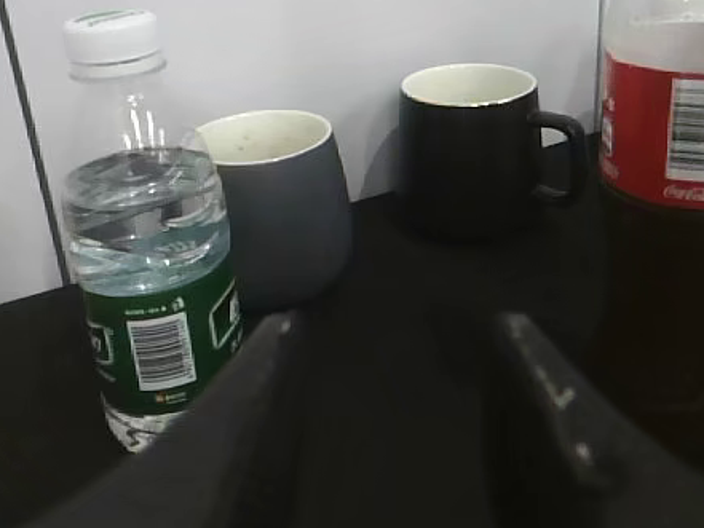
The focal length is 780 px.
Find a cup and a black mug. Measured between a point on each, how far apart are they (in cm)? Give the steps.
Cup: pixel (283, 230), depth: about 37.4 cm
Black mug: pixel (471, 118), depth: about 41.0 cm
Difference in the image plane: about 10.9 cm
Depth difference = 41.0 - 37.4 = 3.6 cm
Distance = sqrt(difference in the image plane^2 + depth difference^2) = sqrt(10.9^2 + 3.6^2) = 11.5 cm
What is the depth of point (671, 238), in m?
0.24
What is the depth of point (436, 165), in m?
0.42
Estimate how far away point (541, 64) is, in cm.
54.7
